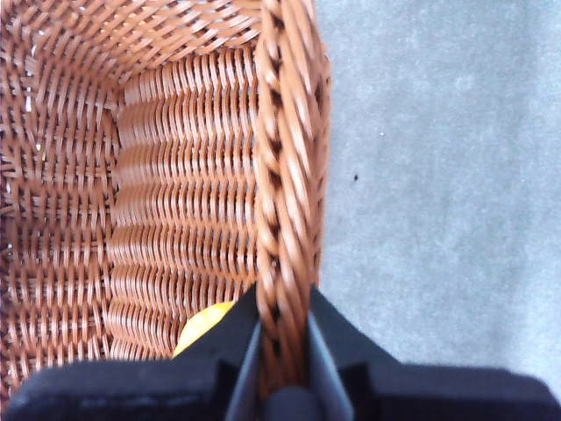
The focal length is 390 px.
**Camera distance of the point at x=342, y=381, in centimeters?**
roughly 7.1 cm

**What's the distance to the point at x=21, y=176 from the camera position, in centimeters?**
roughly 22.6 cm

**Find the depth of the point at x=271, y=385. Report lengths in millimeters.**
roughly 99 mm

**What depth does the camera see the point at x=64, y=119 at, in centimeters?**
roughly 24.2 cm

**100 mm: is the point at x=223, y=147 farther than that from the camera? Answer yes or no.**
yes

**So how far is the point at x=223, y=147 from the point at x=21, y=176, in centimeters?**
roughly 12.0 cm

